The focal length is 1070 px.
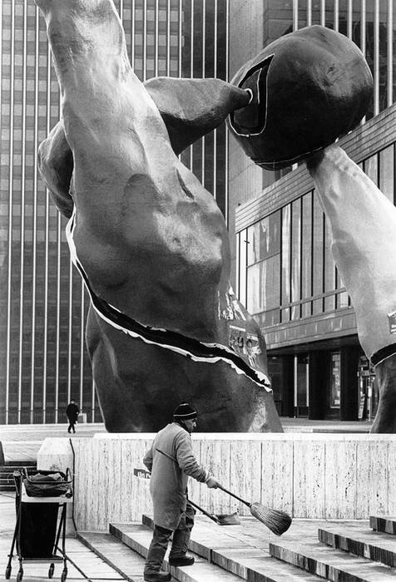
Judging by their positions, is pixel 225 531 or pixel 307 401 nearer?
pixel 225 531

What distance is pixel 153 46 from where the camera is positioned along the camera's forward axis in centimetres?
7850

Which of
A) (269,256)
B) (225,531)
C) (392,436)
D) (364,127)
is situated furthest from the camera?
(269,256)

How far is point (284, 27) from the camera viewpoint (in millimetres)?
50438

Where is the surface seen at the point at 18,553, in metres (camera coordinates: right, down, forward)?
(-1.69, 2.48, 10.05)

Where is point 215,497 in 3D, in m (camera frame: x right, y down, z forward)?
(0.22, 2.66, 13.72)

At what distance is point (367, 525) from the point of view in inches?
477

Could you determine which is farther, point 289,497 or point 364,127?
point 364,127

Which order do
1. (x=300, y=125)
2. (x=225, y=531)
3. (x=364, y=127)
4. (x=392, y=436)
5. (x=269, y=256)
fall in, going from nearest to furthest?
(x=225, y=531), (x=392, y=436), (x=300, y=125), (x=364, y=127), (x=269, y=256)

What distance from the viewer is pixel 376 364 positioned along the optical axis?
1708 centimetres

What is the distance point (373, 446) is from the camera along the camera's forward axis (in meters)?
13.9

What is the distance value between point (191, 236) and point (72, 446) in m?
3.52

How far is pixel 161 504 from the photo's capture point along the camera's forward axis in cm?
939

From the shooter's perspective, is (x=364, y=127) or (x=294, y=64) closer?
(x=294, y=64)

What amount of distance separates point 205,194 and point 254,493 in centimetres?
472

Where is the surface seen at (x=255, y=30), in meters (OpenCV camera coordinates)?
(2.75, -12.41, 50.72)

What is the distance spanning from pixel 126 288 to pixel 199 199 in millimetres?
1905

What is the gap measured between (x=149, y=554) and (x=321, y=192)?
389 inches

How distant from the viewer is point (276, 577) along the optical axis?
926 centimetres

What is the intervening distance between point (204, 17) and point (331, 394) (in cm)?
2551

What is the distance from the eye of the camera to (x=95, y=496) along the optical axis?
45.0 ft

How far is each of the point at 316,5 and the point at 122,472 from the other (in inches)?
1557

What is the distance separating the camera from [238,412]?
1598 cm
